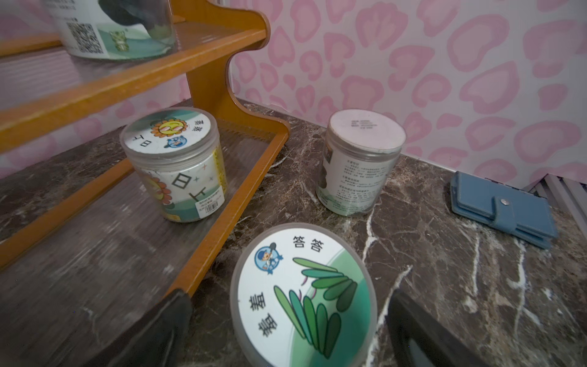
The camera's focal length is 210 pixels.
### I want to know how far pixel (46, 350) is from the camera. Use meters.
0.153

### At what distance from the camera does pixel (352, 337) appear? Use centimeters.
10.3

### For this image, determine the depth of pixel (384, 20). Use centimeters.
36.5

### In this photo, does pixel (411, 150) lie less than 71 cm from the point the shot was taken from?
yep

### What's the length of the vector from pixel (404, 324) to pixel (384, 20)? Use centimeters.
44.7

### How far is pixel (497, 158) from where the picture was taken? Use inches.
15.3

